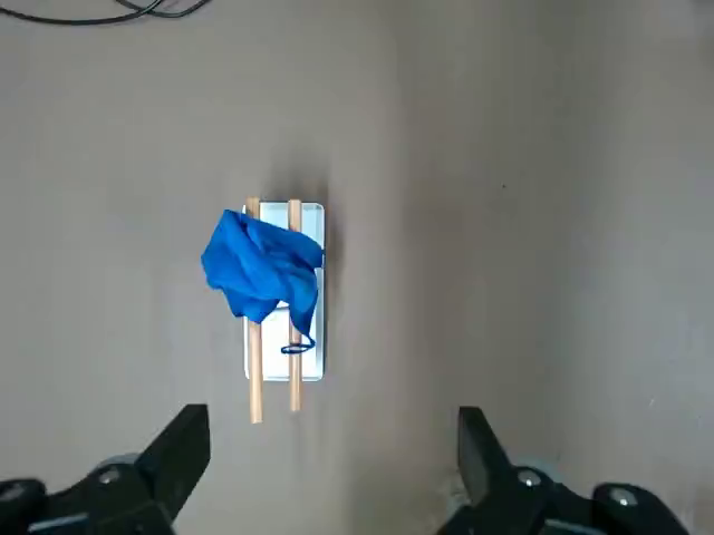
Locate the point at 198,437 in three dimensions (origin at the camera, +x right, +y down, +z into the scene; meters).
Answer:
(-0.050, 0.051, 0.133)

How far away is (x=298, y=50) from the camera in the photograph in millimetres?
544

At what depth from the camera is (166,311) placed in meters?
0.58

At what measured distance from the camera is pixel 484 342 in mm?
598

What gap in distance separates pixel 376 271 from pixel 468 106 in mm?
245

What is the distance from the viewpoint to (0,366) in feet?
1.91

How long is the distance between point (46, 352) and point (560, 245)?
2.336 feet

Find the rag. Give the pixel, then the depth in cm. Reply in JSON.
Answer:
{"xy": [262, 268], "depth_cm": 40.3}

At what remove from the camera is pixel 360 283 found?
0.58m

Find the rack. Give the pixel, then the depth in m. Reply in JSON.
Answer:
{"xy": [256, 373], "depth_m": 0.476}

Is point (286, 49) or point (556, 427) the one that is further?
point (556, 427)

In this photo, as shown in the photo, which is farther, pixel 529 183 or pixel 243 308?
pixel 529 183

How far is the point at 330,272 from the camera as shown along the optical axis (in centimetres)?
58.0

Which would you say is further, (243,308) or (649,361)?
(649,361)

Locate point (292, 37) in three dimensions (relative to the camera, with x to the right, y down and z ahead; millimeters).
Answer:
(-83, -299, 542)

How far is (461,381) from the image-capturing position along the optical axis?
0.60m

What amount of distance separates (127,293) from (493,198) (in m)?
0.50

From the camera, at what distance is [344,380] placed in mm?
599

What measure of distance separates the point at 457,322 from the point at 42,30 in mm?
646
